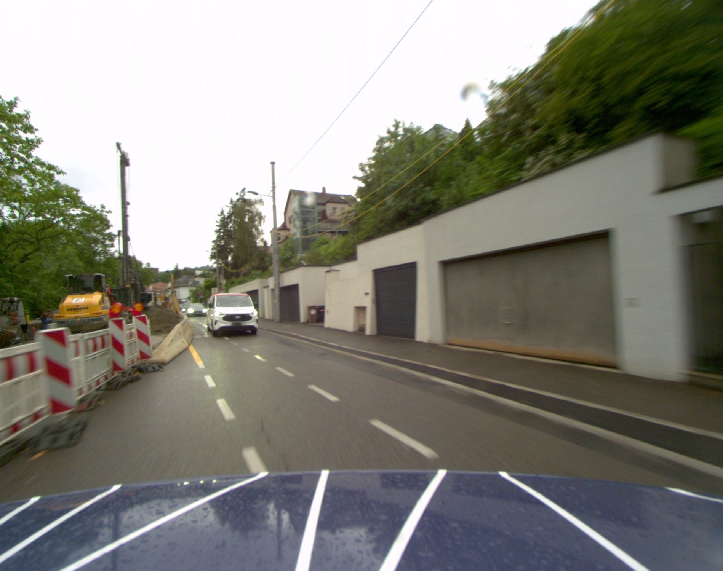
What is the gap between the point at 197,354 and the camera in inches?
407

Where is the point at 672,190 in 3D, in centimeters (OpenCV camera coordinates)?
(431, -132, 541)

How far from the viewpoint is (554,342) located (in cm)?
683

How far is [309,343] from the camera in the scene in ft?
38.7

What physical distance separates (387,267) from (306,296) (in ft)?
26.9

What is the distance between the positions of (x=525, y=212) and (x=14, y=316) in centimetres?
1947

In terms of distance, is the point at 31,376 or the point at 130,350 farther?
the point at 130,350

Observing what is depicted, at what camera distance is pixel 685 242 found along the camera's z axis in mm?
5259

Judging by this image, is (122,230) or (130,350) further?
(122,230)

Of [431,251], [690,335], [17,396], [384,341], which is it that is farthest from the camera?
[384,341]

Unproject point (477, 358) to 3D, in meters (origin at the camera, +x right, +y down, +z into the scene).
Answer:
(2.61, 1.68, 8.27)

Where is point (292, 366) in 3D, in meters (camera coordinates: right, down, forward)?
(-1.73, 1.99, 8.33)

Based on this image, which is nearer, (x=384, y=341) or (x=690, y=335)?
(x=690, y=335)

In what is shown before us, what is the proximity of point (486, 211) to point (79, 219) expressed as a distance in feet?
91.2

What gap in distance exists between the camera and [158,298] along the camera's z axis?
1903 inches

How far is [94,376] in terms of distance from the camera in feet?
18.3

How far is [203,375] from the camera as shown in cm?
742

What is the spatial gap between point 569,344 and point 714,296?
6.50 ft

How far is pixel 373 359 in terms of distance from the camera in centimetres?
870

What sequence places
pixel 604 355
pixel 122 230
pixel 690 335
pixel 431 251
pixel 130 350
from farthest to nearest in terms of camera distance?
pixel 122 230, pixel 431 251, pixel 130 350, pixel 604 355, pixel 690 335

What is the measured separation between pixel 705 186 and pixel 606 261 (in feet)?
5.18

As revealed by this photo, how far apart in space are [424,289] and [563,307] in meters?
4.14

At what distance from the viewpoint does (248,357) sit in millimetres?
9635
